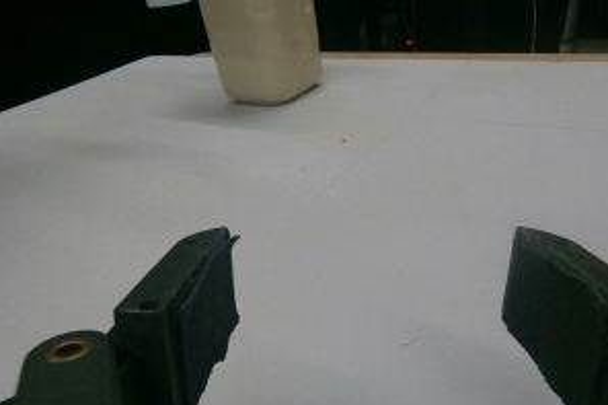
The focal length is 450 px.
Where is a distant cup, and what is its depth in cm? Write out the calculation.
Location: (266, 52)
Opposite edges: (212, 52), (319, 52)
Apparent size = 319 - 212 = 107 px
Physical size ≈ 9.7 cm
Distance from the camera = focal length * physical size / apparent size = 450 * 9.7 / 107 = 40.8 cm
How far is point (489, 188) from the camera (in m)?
0.25
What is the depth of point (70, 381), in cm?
6.0
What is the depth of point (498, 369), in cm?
15.4
